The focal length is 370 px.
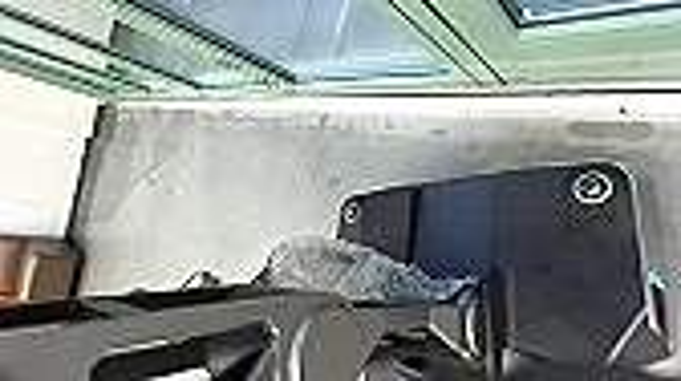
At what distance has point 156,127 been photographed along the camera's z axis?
2.654 meters

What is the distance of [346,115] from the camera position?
53.95 inches

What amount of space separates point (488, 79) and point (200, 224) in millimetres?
1639

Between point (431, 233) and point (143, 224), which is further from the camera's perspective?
point (143, 224)

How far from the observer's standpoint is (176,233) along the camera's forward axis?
2.210 m

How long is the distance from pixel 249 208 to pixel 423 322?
126.8 cm

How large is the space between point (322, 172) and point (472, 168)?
59.2 centimetres

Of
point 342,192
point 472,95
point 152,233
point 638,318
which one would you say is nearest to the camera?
point 638,318

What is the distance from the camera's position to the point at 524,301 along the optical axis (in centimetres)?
65.8

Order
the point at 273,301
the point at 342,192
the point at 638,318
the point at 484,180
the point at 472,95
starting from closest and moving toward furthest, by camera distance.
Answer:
the point at 273,301 < the point at 638,318 < the point at 484,180 < the point at 472,95 < the point at 342,192

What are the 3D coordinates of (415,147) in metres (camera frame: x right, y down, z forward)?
(0.239, -0.134, 1.152)

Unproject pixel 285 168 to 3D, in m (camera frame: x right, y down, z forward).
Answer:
(-0.229, -0.096, 1.576)

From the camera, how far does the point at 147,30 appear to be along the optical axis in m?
1.189

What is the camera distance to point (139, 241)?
2.583 metres

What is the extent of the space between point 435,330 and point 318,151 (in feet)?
3.149

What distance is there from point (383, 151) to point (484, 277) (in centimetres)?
61.9

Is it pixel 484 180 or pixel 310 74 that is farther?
pixel 310 74

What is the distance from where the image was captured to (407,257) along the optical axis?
822mm

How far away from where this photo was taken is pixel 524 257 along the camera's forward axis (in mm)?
670

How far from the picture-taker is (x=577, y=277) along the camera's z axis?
613 millimetres

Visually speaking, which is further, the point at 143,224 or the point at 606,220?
the point at 143,224

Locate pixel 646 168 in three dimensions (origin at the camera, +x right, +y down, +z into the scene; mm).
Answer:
(644, -47, 766)

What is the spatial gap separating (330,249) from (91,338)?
0.456 m
